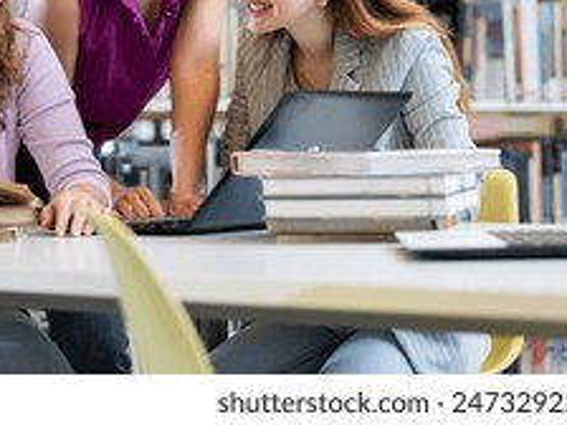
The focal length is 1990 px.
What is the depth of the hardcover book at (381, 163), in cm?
243.8
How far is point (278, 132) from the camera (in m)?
2.666
